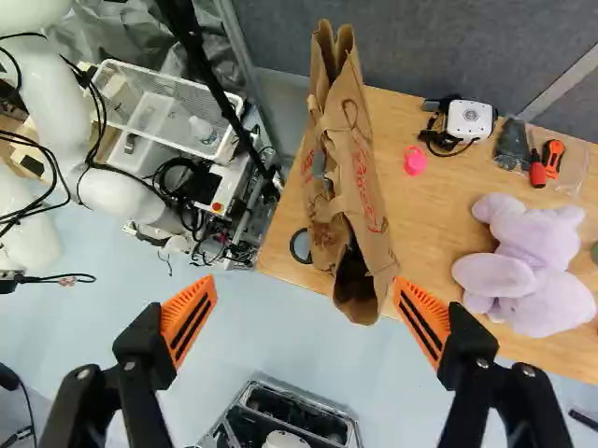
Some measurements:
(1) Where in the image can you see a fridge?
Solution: I can't spot any fridge.
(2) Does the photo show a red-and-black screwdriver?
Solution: Yes.
